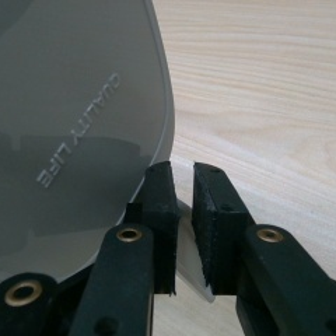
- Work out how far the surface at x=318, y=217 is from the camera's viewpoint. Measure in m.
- approx. 0.184 m
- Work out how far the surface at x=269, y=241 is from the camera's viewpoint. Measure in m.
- approx. 0.069 m
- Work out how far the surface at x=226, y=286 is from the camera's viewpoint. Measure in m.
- approx. 0.078 m
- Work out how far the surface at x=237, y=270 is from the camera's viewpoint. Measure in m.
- approx. 0.077 m
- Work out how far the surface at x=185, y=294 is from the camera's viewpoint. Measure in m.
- approx. 0.180 m
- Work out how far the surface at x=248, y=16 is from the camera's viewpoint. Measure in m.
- approx. 0.315 m
